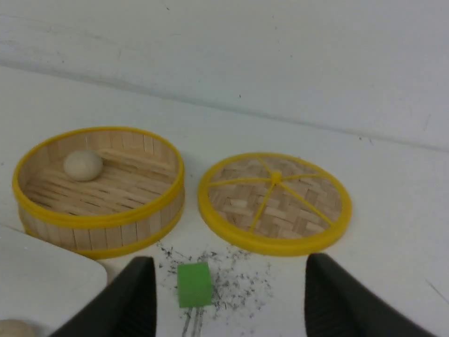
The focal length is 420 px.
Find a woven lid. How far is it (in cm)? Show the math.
Pixel: (275, 202)
Edge pixels: (199, 202), (350, 206)
Span in the image = √((350 - 199)² + (206 - 202)²) = 151 px
Physical span ≈ 21.3 cm
Distance from the camera = focal length · physical span / span in the image = 420 · 21.3 / 151 = 59.2 cm
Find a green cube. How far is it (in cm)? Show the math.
Pixel: (194, 276)
Edge pixels: (193, 263), (196, 307)
Span in the image = √((196 - 193)² + (307 - 263)²) = 44 px
Physical span ≈ 4.7 cm
Distance from the camera = focal length · physical span / span in the image = 420 · 4.7 / 44 = 44.9 cm
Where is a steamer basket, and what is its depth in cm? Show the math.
Pixel: (102, 216)
Edge pixels: (14, 193), (184, 193)
Span in the image = 184 - 14 = 170 px
Physical span ≈ 20.9 cm
Distance from the camera = focal length · physical span / span in the image = 420 · 20.9 / 170 = 51.6 cm
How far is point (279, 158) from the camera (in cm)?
67.6
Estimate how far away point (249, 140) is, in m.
0.766
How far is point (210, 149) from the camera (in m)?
0.738
